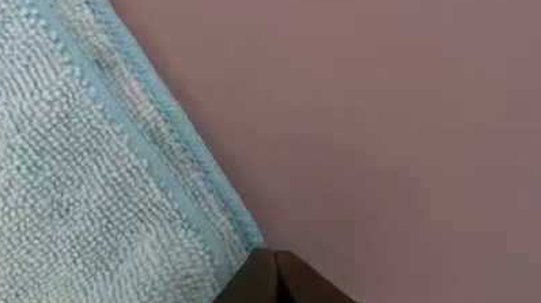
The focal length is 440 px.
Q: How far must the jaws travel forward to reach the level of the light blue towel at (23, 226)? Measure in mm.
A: 13 millimetres.
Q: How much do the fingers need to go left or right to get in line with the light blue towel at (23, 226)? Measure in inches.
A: Left by 2.6 inches.
